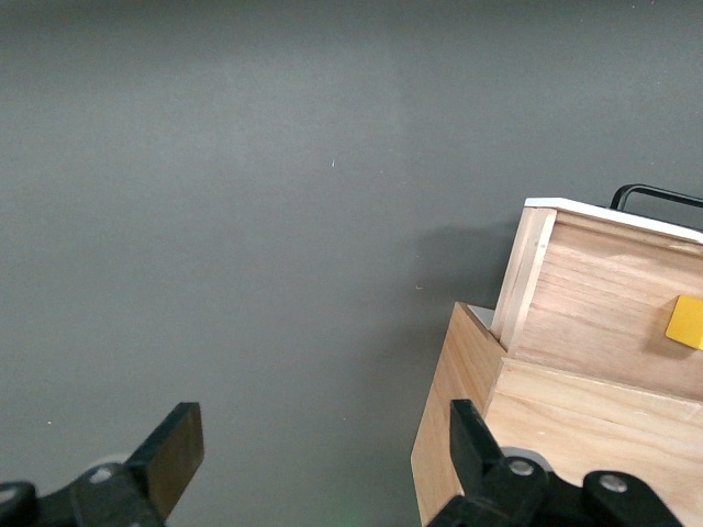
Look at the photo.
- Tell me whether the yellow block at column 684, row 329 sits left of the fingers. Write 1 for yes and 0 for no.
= 0
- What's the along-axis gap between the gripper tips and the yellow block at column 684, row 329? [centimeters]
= 26.6
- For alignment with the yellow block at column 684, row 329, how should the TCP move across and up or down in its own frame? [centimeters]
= right: 34.7, then down: 2.4
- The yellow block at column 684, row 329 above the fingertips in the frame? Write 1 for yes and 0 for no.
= 1
